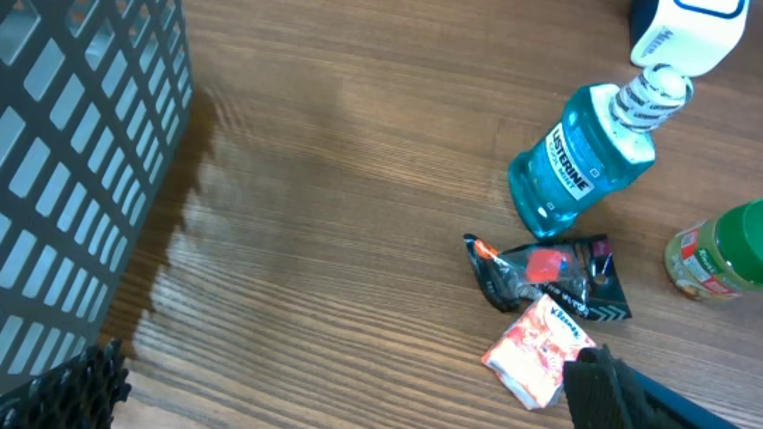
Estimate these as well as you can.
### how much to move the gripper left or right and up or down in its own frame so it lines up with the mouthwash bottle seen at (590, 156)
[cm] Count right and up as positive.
[17.3, -3.2]

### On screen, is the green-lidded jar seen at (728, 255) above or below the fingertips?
Above.

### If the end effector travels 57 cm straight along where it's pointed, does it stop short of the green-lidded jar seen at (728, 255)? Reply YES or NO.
NO.

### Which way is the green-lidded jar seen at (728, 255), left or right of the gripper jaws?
right

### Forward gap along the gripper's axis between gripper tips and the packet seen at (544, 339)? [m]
0.198

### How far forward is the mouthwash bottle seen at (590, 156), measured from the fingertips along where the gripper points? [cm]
23.2

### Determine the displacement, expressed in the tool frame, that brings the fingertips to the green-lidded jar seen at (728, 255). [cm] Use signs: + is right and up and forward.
[29.7, -11.0, 22.9]

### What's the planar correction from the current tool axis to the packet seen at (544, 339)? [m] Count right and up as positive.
[0.153, -0.167]

